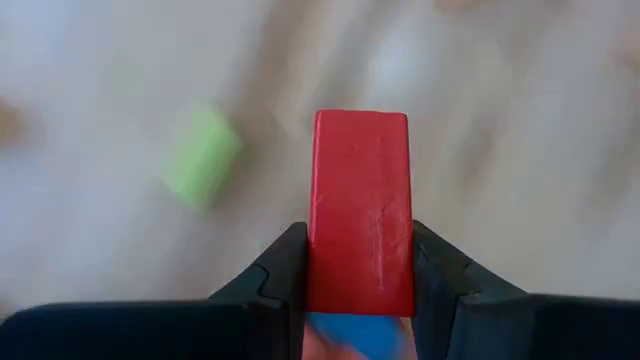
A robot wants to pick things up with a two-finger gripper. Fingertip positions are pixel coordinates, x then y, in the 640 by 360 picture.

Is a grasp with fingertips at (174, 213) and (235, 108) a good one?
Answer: Yes

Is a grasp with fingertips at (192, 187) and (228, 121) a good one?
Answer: No

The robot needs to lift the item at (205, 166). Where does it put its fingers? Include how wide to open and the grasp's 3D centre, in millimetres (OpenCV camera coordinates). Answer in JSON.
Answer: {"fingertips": [[181, 146], [230, 178]], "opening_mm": 42, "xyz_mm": [-82, -15, 229]}

